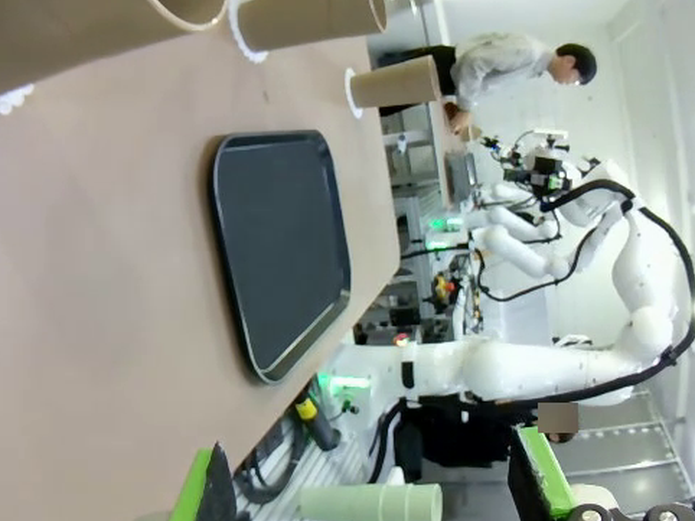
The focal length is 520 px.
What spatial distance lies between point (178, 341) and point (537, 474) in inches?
14.11

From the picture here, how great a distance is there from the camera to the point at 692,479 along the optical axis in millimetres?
3194

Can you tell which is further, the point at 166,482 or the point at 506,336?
the point at 506,336

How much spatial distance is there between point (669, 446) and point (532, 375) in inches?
151.49

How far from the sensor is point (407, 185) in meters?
2.89

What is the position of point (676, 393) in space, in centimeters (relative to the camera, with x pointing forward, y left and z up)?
(366.5, -272.1, -109.3)

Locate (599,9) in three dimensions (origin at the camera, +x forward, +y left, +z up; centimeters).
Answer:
(375.6, -213.4, 211.6)

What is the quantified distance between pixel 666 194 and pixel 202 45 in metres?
4.17

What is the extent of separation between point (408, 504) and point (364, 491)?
87 mm

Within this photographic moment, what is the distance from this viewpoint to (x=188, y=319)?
432 mm

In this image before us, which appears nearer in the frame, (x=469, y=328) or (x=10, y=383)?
(x=10, y=383)

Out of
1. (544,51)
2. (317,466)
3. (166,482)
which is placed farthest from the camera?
(544,51)

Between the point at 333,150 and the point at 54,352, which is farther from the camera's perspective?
the point at 333,150

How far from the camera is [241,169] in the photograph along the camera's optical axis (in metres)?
0.54

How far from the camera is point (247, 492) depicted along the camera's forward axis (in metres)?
0.74

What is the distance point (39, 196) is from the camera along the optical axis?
0.29 metres

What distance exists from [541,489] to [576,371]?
3.158 feet

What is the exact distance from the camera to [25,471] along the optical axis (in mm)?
251

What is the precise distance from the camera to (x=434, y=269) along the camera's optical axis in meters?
2.56

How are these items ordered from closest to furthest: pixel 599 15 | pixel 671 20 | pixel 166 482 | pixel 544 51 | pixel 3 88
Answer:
pixel 3 88
pixel 166 482
pixel 544 51
pixel 671 20
pixel 599 15

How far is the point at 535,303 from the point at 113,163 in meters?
2.54

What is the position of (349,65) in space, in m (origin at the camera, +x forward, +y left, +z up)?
(0.969, -0.005, 0.374)

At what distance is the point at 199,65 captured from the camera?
47.5 centimetres
